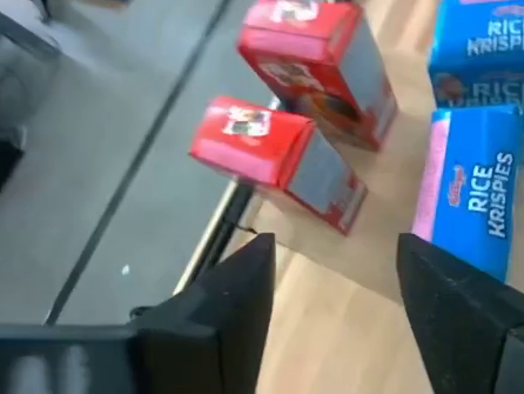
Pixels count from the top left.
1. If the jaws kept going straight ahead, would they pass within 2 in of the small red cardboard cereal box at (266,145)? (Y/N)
Y.
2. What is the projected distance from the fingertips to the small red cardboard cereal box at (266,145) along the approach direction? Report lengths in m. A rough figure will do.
Roughly 0.10 m.
